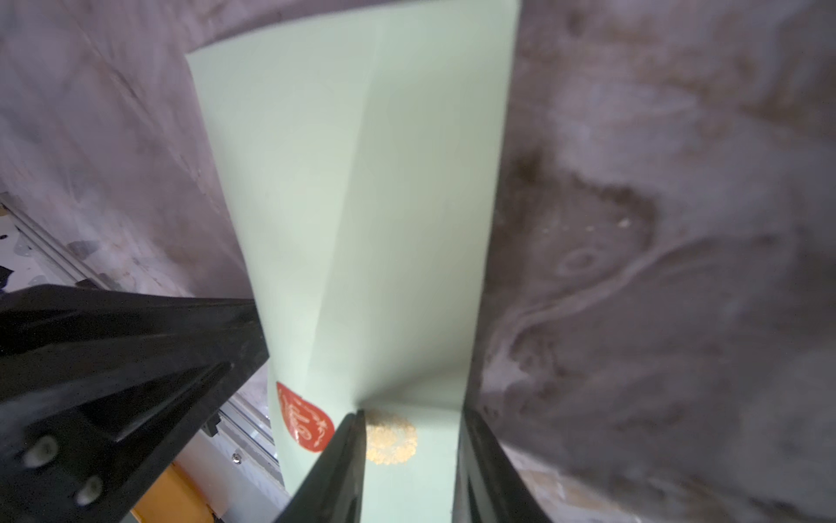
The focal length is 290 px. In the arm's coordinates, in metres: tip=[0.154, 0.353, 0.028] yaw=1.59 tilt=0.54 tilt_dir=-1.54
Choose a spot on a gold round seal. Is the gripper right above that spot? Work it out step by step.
Gold round seal: at (391, 437)
Where the gripper would land: (415, 424)
Gap right in the image ~ -0.008 m
Gap up in the image ~ -0.008 m
Image right, in the arm's axes = (cos(yaw), sin(yaw)) = (cos(1.59), sin(1.59)) = (-0.019, 1.000)
Image up, in the arm's axes = (-sin(yaw), cos(yaw)) = (-1.000, -0.019)
Move = gap right * image right + gap up * image up = -0.008 * (-0.019, 1.000) + (-0.008) * (-1.000, -0.019) = (0.008, -0.008) m
Goal = tip + move = (0.154, 0.353) + (0.008, -0.008) = (0.162, 0.345) m
Length of the move = sqrt(0.008**2 + (-0.008)**2) = 0.011 m
Lined up (within 0.02 m)? 0.011 < 0.02, so yes
